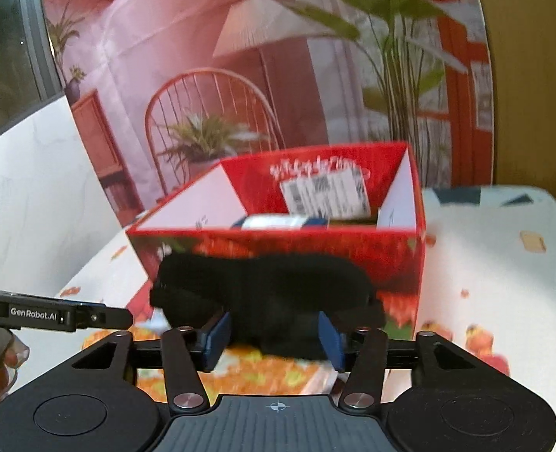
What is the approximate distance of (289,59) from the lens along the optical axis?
554 millimetres

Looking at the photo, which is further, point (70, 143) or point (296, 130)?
point (70, 143)

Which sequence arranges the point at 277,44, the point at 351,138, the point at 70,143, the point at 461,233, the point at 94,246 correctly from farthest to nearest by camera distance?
the point at 94,246
the point at 70,143
the point at 351,138
the point at 277,44
the point at 461,233

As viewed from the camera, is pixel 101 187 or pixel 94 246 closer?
pixel 101 187

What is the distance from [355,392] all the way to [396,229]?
0.144 metres

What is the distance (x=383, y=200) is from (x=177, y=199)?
0.287m

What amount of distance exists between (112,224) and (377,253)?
1.222 meters

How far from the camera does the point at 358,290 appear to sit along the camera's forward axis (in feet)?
0.649

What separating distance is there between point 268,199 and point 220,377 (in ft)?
1.014

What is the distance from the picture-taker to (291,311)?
0.712 ft

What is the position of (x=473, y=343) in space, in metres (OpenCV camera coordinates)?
(0.190, 0.109, 0.216)

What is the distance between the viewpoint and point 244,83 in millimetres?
614

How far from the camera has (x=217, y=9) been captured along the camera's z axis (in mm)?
519

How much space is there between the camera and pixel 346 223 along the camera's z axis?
17.15 inches

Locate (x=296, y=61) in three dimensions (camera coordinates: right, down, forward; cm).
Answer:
(3.9, -35.5, 55.4)

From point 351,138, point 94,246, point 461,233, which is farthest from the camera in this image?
point 94,246

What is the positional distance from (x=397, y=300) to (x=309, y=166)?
0.258m

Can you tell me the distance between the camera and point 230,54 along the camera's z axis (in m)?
0.580

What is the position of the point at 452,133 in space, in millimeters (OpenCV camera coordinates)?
(374, -205, 520)

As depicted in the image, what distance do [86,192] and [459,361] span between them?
1313 millimetres

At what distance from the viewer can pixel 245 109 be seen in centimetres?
65.0

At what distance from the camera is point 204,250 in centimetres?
25.7
